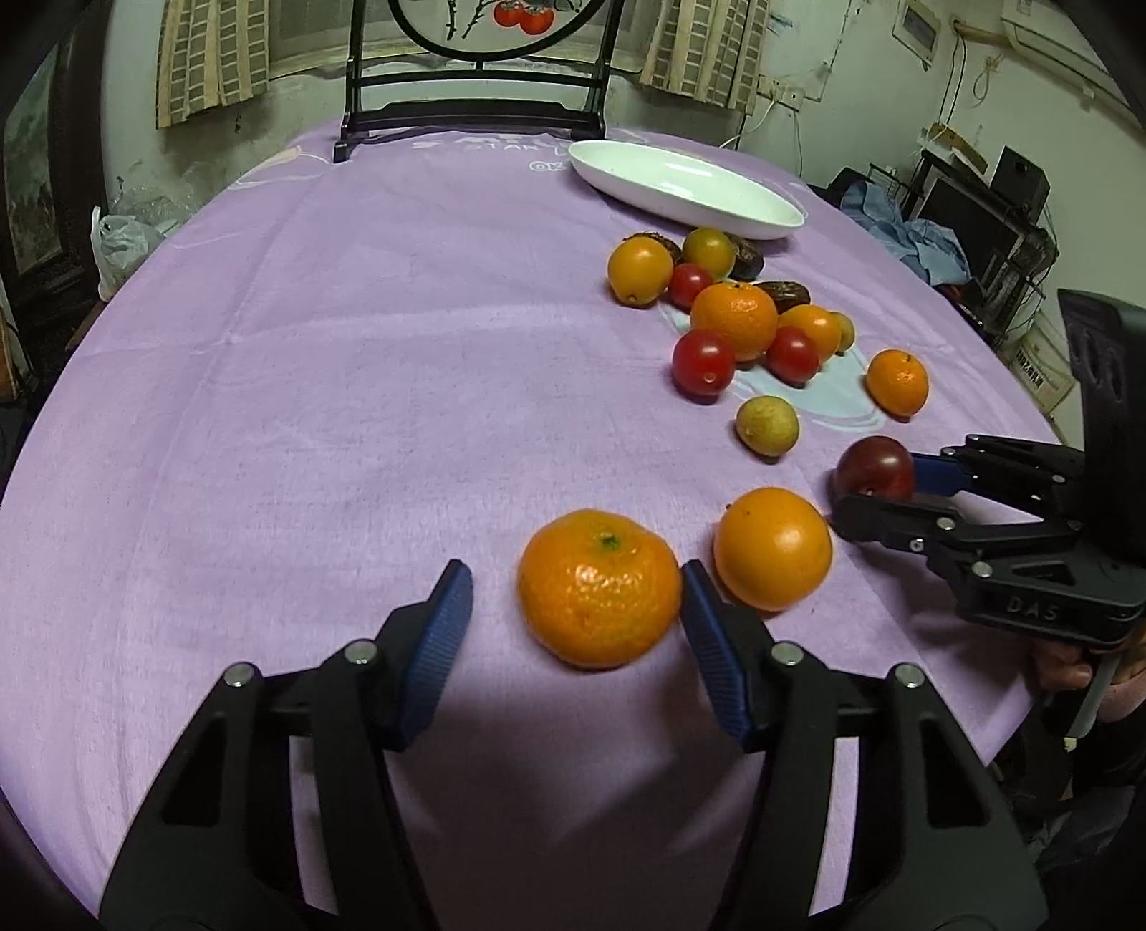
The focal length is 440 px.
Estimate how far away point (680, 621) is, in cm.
12.0
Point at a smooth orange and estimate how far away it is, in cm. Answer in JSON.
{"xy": [772, 548], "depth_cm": 11.0}
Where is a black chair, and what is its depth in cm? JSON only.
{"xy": [477, 108], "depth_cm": 44.3}
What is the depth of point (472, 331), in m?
0.191
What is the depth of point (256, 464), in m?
0.127
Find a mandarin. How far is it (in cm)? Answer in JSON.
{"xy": [599, 588], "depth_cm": 9.6}
